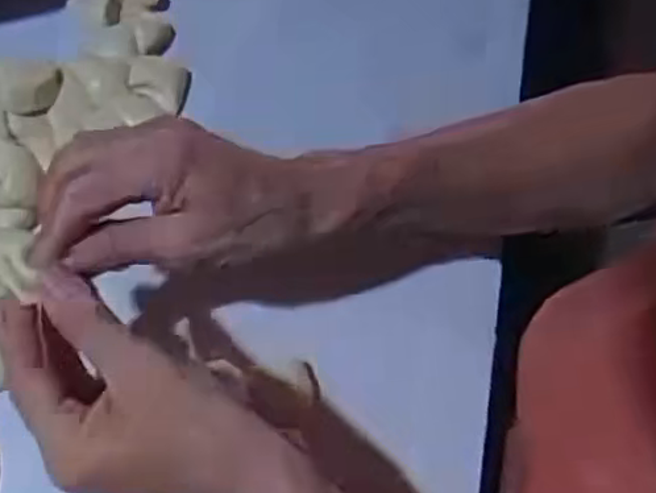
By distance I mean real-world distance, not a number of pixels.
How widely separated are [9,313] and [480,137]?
9.68 inches

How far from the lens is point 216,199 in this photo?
35.4 cm

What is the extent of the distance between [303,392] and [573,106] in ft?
0.684

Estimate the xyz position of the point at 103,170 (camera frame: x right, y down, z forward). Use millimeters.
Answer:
(-101, -34, 347)

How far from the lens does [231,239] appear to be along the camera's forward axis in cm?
36.0

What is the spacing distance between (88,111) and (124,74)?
0.035m

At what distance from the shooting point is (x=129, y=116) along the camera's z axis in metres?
0.522

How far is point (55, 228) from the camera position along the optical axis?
34.3 cm

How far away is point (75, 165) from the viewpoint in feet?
1.160

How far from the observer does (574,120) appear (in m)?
0.425

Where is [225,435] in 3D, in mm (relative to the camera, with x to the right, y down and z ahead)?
(-42, 75, 331)

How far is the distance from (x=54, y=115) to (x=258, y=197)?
0.713ft

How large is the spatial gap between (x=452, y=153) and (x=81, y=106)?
25.1 cm

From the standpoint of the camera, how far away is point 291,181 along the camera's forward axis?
0.373 m

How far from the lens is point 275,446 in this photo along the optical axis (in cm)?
33.4

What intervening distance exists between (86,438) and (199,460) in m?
0.046

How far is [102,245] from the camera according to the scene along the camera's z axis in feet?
1.164

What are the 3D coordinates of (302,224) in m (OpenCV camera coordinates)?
(-0.013, -0.011, 0.373)
